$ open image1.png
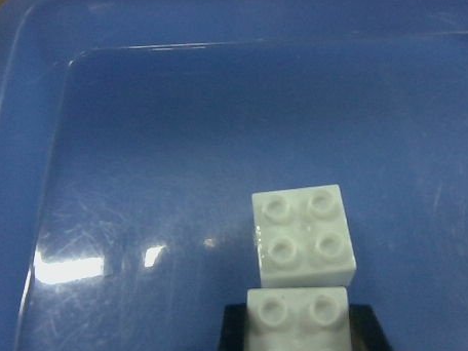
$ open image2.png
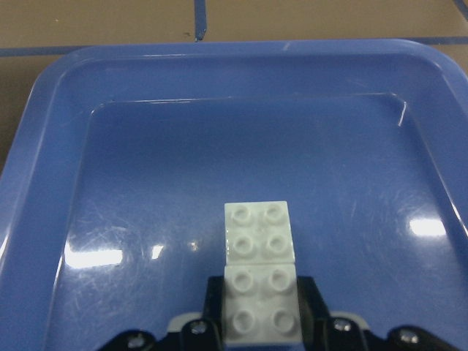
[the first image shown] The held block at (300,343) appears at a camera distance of 0.144 metres.
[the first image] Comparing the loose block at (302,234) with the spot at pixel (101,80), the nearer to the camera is the loose block at (302,234).
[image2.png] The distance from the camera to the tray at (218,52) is 0.218 metres.
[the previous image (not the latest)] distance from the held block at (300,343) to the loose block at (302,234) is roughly 0.036 metres
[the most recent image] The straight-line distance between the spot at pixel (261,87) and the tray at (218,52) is 0.038 metres.
